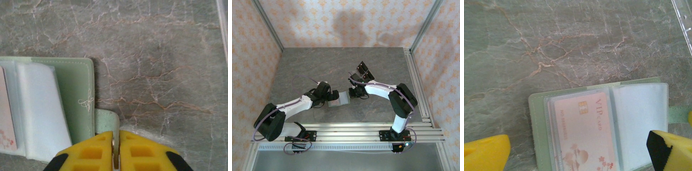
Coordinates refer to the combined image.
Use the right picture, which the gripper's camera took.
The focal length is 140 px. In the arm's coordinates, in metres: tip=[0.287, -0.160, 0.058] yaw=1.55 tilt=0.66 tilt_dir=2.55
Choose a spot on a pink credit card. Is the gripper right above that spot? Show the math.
Pink credit card: at (585, 135)
Going straight down, the gripper lands at: (562, 126)
Offset right in the image ≈ 0.022 m
Offset up in the image ≈ -0.010 m
Image right, in the arm's axes = (cos(yaw), sin(yaw)) = (cos(1.55), sin(1.55)) = (0.021, 1.000)
Image up, in the arm's axes = (-sin(yaw), cos(yaw)) = (-1.000, 0.021)
Move = offset right × image right + offset up × image up = 0.022 × (0.021, 1.000) + (-0.010) × (-1.000, 0.021) = (0.010, 0.022) m
Target = tip + move = (0.287, -0.160) + (0.010, 0.022) = (0.297, -0.138) m
Distance to move = √(0.010² + 0.022²) = 0.024 m
Lined up (within 0.02 m)? 0.024 ≥ 0.02, so no
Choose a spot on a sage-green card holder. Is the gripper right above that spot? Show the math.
Sage-green card holder: at (536, 117)
Going straight down, the gripper lands at: (562, 126)
Offset right in the image ≈ -0.023 m
Offset up in the image ≈ 0.010 m
Image right, in the arm's axes = (cos(yaw), sin(yaw)) = (cos(1.55), sin(1.55)) = (0.021, 1.000)
Image up, in the arm's axes = (-sin(yaw), cos(yaw)) = (-1.000, 0.021)
Move = offset right × image right + offset up × image up = -0.023 × (0.021, 1.000) + 0.010 × (-1.000, 0.021) = (-0.010, -0.023) m
Target = tip + move = (0.287, -0.160) + (-0.010, -0.023) = (0.277, -0.183) m
Distance to move = √((-0.010)² + (-0.023)²) = 0.025 m
Lined up (within 0.02 m)? 0.025 ≥ 0.02, so no
